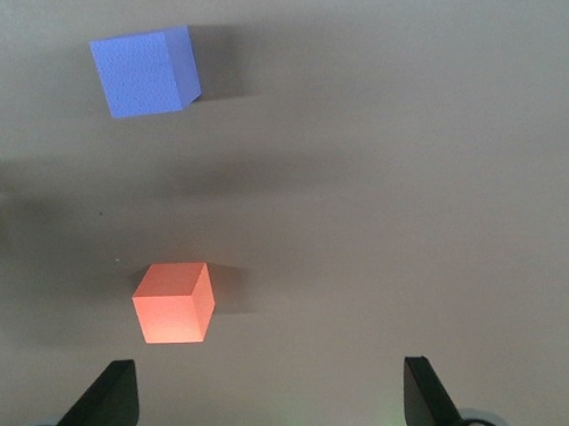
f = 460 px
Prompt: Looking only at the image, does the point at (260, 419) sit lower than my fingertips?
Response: yep

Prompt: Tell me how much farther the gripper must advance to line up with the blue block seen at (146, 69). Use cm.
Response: approx. 20.3 centimeters

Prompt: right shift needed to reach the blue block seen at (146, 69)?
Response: nope

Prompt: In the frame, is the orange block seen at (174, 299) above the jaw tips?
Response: yep

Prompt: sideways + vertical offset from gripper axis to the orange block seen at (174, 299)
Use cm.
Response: 11.1 centimeters to the left, then 7.0 centimeters down

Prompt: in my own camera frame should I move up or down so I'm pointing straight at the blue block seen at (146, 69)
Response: up

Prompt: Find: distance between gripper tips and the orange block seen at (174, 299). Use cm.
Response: approx. 30.7 centimeters

